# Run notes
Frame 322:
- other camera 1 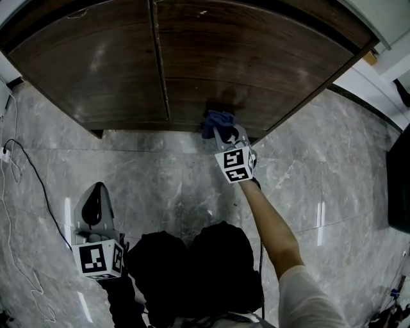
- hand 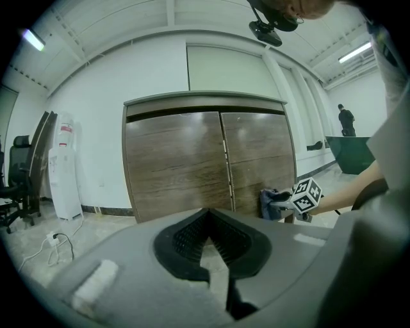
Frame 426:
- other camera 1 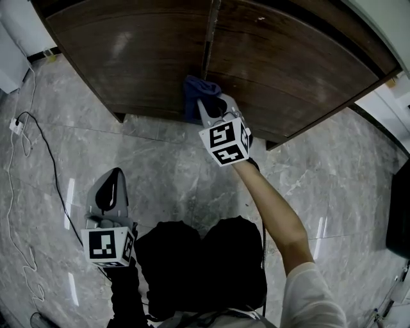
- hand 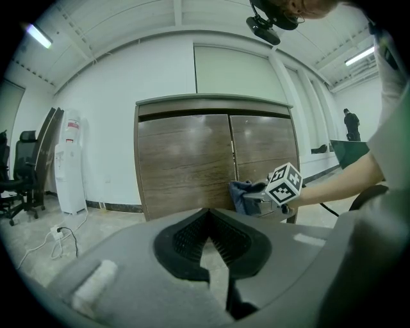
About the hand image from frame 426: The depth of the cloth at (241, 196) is 13 inches.
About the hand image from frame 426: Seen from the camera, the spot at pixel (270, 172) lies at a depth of 15 inches.
